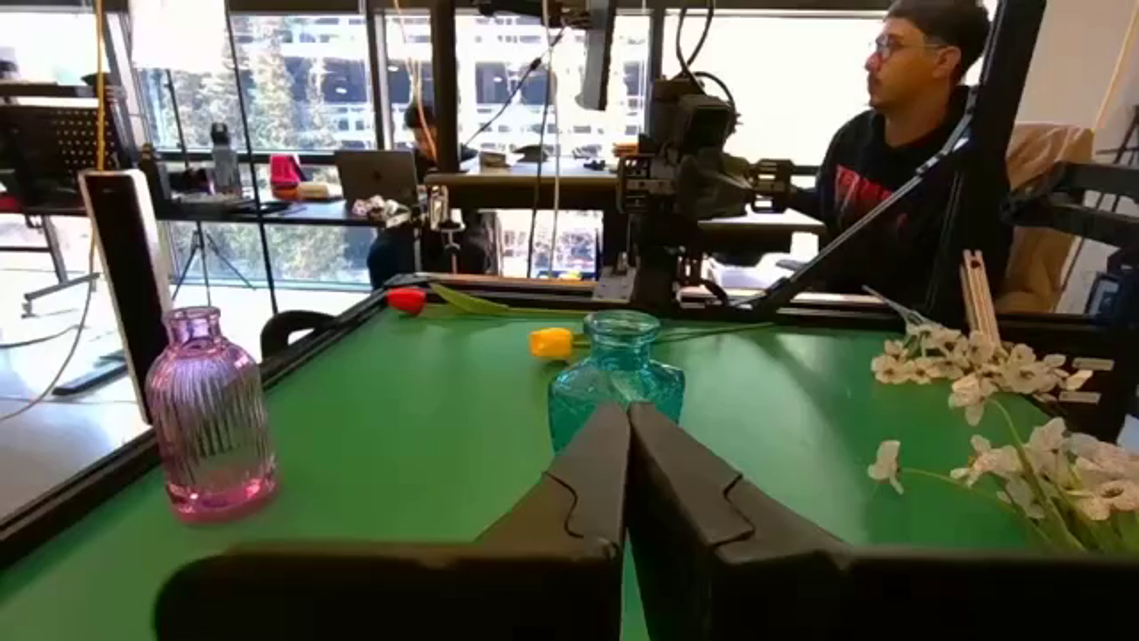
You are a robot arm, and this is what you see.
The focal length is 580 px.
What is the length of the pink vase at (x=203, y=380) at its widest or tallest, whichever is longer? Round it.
5 in.
